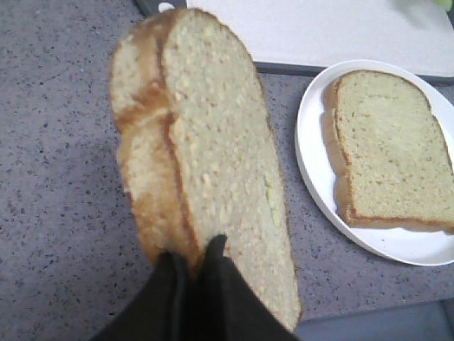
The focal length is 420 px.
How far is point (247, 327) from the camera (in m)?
0.082
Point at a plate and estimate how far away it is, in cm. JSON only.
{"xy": [413, 247], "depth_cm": 33.1}
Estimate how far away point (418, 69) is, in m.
0.415
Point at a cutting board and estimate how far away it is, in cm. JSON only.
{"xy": [290, 36], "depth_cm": 38.3}
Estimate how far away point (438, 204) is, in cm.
33.5
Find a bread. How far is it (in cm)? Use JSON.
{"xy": [386, 147], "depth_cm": 34.2}
